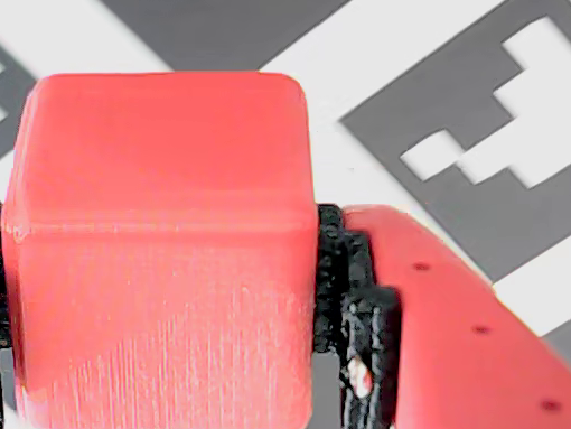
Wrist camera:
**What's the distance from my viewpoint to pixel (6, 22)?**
9.1 centimetres

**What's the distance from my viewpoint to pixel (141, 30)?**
9.3 centimetres

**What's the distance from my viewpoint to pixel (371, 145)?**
10.1 centimetres

